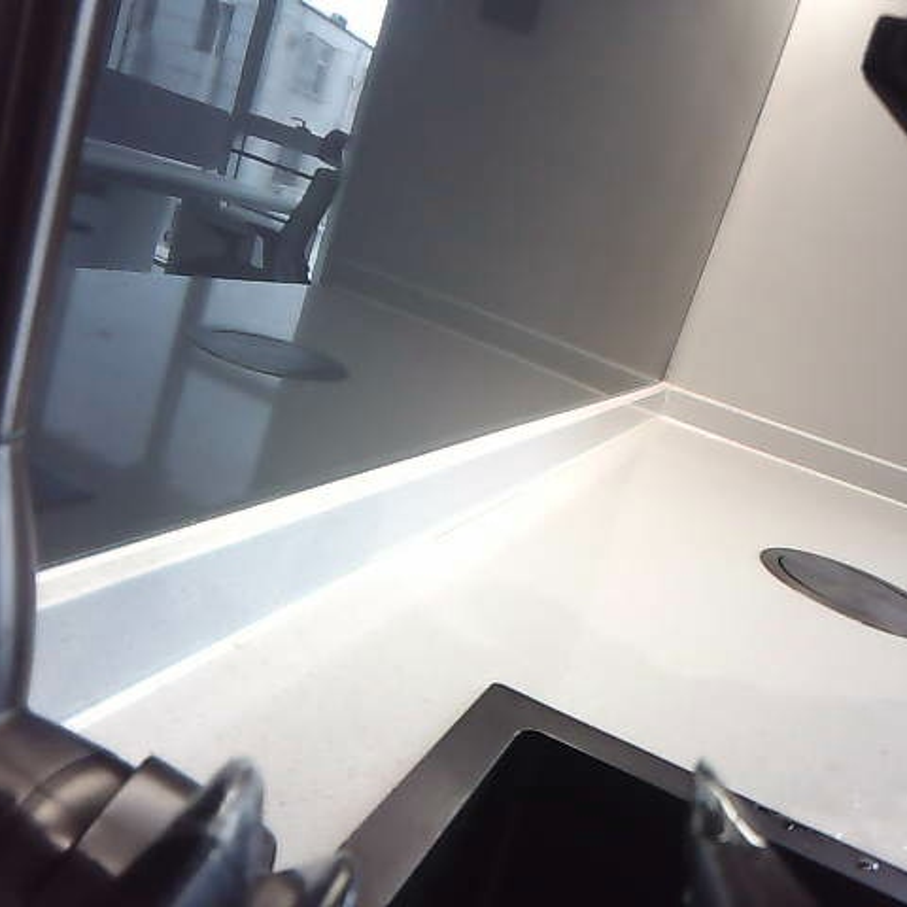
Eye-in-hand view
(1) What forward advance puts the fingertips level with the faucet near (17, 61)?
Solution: Around 0.099 meters forward.
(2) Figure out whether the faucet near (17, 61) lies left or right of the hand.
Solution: Left for the faucet near (17, 61).
